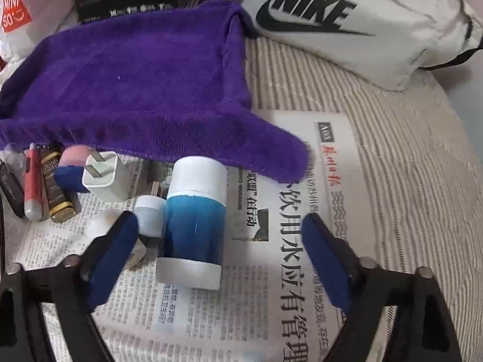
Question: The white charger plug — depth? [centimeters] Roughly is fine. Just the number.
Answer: 14

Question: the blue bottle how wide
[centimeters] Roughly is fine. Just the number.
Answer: 3

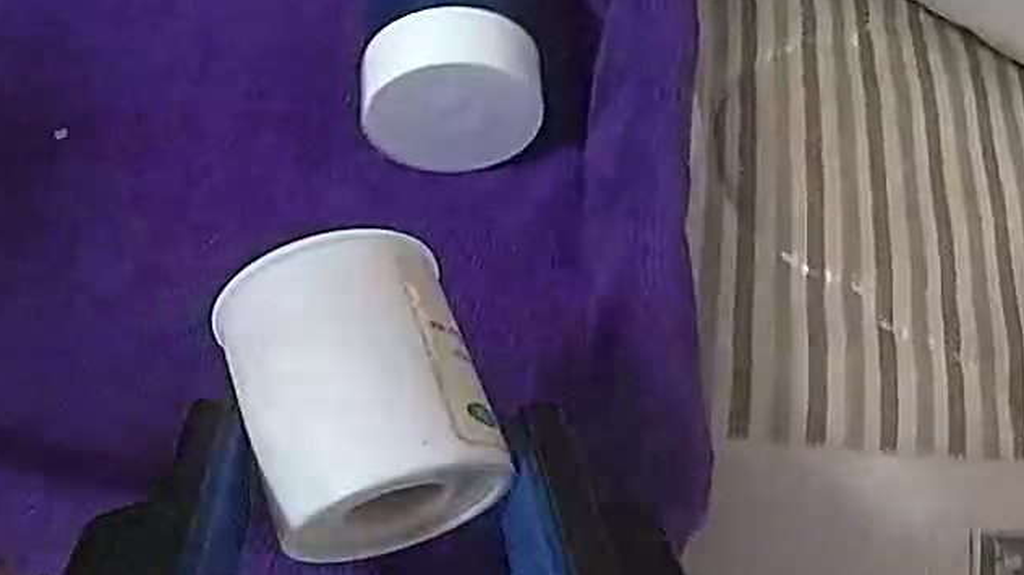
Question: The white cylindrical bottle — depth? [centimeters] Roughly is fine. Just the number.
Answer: 11

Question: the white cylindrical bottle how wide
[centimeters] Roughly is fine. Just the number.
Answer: 3

